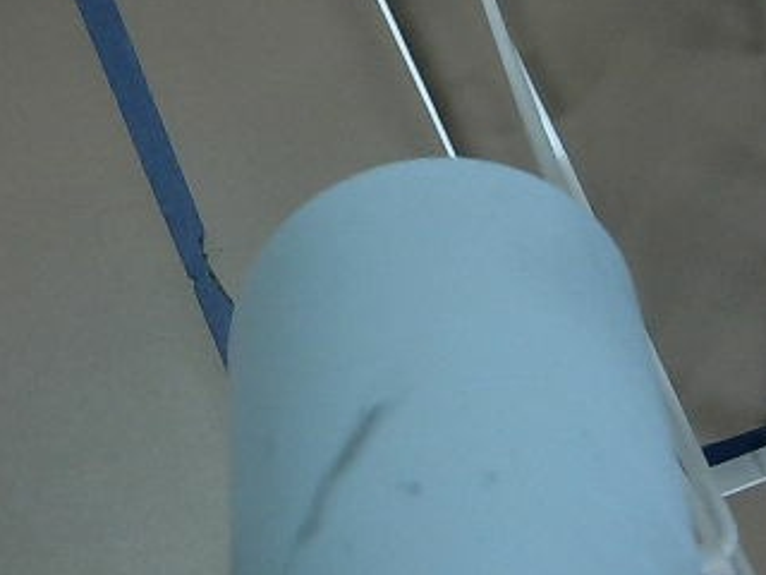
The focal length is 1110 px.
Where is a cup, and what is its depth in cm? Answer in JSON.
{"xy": [458, 477], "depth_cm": 13.8}
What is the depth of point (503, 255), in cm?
16.4
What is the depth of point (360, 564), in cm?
13.4
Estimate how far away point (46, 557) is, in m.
0.38
